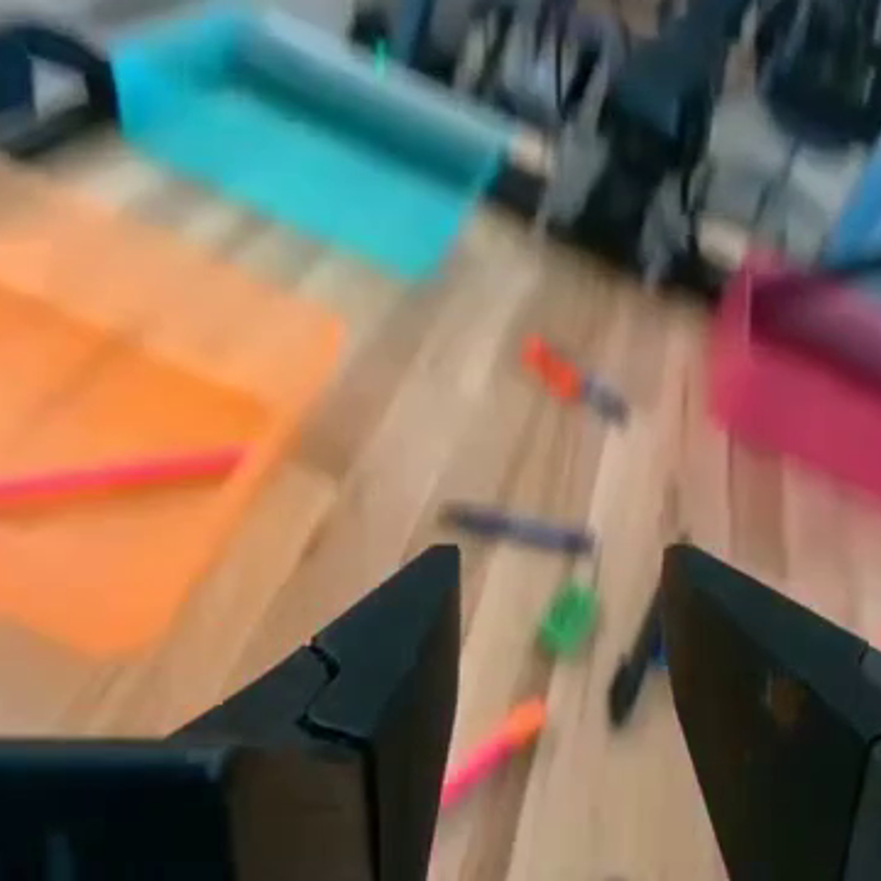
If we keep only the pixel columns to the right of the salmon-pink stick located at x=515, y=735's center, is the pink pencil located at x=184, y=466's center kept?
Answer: no
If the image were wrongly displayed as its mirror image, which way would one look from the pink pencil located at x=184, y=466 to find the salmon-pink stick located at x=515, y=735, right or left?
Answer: left
